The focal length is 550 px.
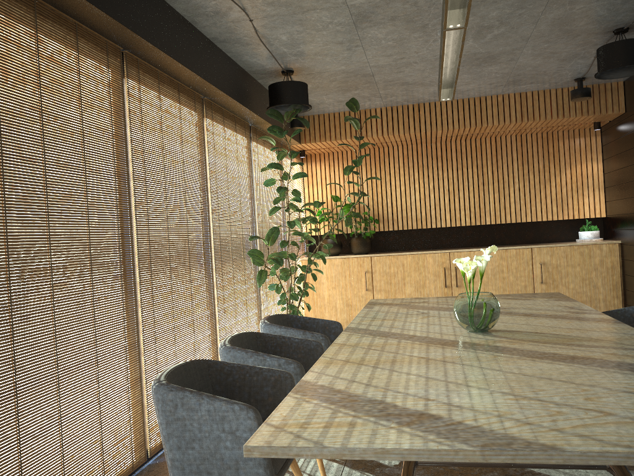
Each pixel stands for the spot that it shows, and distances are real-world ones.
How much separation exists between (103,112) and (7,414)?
2.01 metres

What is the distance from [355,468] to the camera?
12.3 feet

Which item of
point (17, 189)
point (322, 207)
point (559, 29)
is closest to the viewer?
point (17, 189)

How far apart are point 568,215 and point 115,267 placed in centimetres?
762

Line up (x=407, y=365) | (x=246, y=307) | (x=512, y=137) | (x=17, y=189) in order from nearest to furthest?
(x=407, y=365), (x=17, y=189), (x=246, y=307), (x=512, y=137)

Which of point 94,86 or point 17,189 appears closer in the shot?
point 17,189

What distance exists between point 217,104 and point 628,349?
4.47 metres

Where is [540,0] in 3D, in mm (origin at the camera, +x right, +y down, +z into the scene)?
(1908, -2025, 4694)

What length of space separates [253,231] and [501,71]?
3633mm

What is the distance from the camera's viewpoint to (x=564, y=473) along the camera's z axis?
3.50 meters

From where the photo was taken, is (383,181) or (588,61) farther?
(383,181)

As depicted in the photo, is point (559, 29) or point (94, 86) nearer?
point (94, 86)

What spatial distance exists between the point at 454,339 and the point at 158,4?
3.22m

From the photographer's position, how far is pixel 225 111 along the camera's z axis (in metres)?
6.07

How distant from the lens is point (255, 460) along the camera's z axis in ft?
8.44

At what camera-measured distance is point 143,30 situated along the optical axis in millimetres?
3879

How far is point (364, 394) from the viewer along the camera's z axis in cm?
229

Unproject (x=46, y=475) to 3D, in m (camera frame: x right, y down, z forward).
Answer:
(-1.48, 1.30, 3.01)

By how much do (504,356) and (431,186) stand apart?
667 centimetres

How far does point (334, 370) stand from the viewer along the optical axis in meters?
2.72

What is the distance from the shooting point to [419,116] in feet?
28.7

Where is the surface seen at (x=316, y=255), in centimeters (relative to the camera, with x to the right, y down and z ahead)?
(0, 23, 752)

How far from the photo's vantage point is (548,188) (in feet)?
29.1
